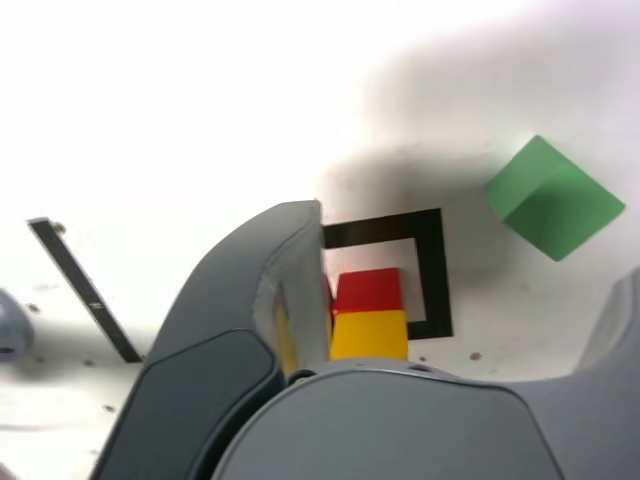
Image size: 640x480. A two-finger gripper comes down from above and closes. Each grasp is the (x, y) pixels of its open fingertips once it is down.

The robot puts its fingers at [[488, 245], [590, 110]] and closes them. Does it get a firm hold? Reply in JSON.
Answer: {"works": true}

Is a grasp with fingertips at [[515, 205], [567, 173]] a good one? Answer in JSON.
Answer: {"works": false, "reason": "too_narrow"}

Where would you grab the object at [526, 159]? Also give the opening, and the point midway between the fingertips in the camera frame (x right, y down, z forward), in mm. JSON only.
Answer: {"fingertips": [[473, 232], [621, 138]], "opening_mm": 83, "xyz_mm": [121, -28, 210]}

